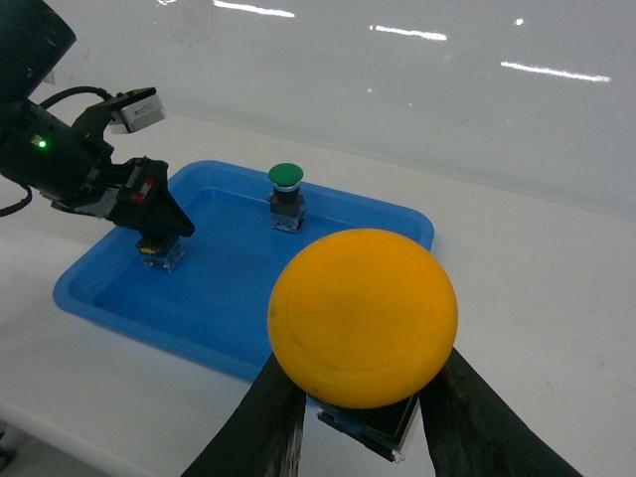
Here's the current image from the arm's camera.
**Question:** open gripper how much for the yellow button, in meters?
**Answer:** 0.036

